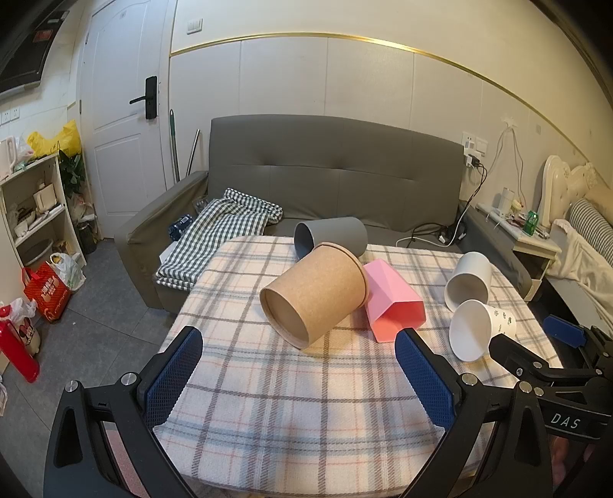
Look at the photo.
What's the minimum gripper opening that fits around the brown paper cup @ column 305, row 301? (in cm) 7.2 cm
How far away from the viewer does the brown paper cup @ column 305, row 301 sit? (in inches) 8.0 in
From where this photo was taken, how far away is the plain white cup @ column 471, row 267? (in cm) 26.6 cm
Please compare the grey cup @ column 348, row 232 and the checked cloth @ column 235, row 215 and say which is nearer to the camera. The grey cup
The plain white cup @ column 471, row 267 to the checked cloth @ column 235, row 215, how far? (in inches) 29.9 in
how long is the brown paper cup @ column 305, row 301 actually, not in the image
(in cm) 11.8 cm
